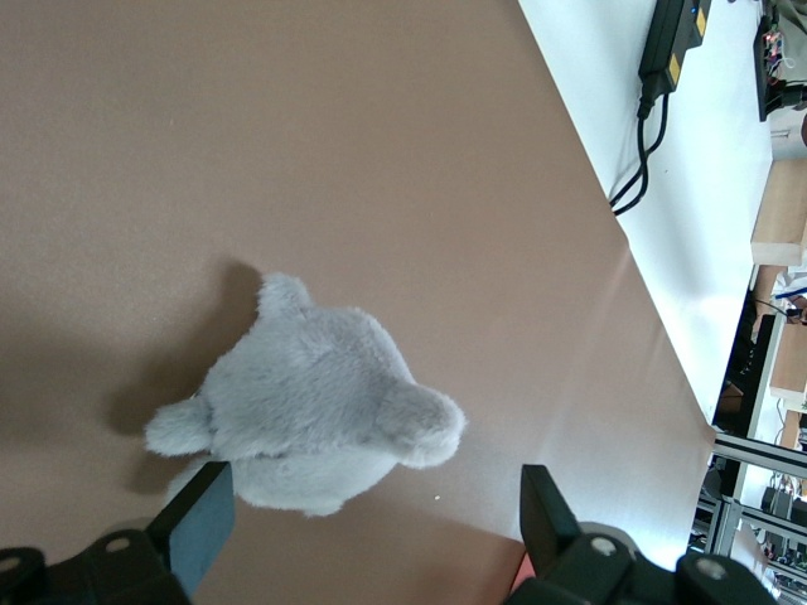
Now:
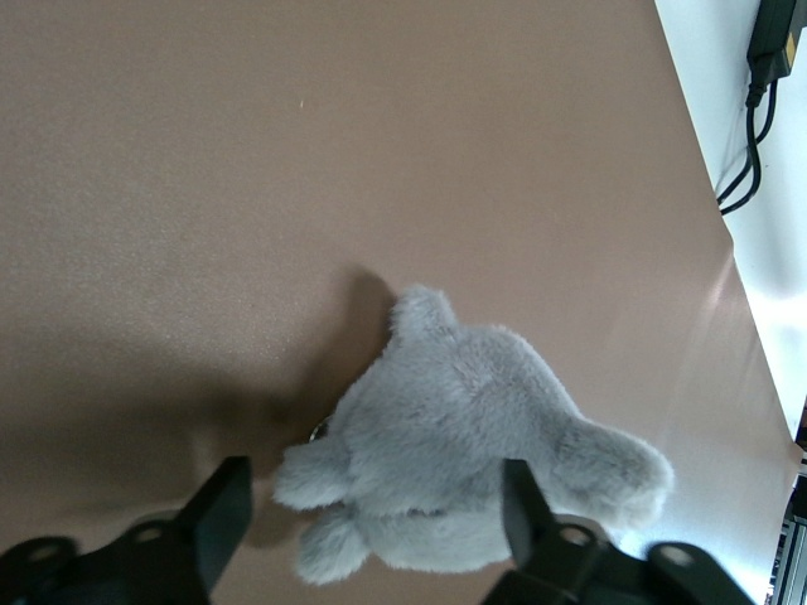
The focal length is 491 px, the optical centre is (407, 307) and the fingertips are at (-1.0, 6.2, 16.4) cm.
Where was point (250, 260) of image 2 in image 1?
[126, 251]
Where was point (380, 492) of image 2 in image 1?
[233, 440]
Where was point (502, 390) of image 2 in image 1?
[339, 357]
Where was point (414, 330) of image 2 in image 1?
[271, 310]
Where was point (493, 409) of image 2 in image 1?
[329, 372]
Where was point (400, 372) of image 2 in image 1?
[255, 344]
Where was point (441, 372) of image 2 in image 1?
[288, 343]
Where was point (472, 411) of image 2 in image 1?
[310, 374]
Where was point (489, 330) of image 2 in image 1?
[342, 311]
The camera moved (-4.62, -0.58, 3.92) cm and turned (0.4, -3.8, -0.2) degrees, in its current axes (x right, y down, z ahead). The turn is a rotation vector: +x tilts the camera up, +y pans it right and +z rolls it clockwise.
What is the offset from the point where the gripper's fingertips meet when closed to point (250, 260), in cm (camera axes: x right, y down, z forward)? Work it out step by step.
Match in image 1: (126, 251)
Lens distortion: small
Corrected for the turn = (126, 251) rotated by (-0.4, 3.8, 0.2) degrees = (168, 255)
Shift in x = 168 - 250 = -82 px
Pixels from centre = 168 - 407 = -239 px
Depth = (focal length * move right - pixels from centre * move ahead) / shift = (491 * (-4.62) - (-239) * 3.92) / (-82) = (-2268.42 - (-936.88)) / (-82) = -1331.54 / (-82) = 16.2 cm
Right of the camera = (x - centre x) * depth / focal length = (250 - 407) * 16.2 / 491 = -5.2 cm
Down from the camera = (y - centre y) * depth / focal length = (260 - 307) * 16.2 / 491 = -1.6 cm
Offset = (right, down, depth) - fingertips = (-5.2, -1.6, 16.2) - (-1.0, 6.2, 16.4) = (-4.2, -7.8, -0.2) cm
Would closing now pinch that exact spot? no
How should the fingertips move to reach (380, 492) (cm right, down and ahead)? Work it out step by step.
Match in image 1: (233, 440)
Lens distortion: small
Corrected for the turn = (233, 440) rotated by (-0.4, 3.8, 0.2) degrees = (268, 440)
Shift in x = 268 - 380 = -112 px
Pixels from centre = 268 - 407 = -139 px
Depth = (focal length * move right - pixels from centre * move ahead) / shift = (491 * (-4.62) - (-139) * 3.92) / (-112) = (-2268.42 - (-544.88)) / (-112) = -1723.54 / (-112) = 15.4 cm
Right of the camera = (x - centre x) * depth / focal length = (380 - 407) * 15.4 / 491 = -0.8 cm
Down from the camera = (y - centre y) * depth / focal length = (492 - 307) * 15.4 / 491 = 5.8 cm
Offset = (right, down, depth) - fingertips = (-0.8, 5.8, 15.4) - (-1.0, 6.2, 16.4) = (0.2, -0.4, -1.0) cm
Would closing now pinch that exact spot? yes
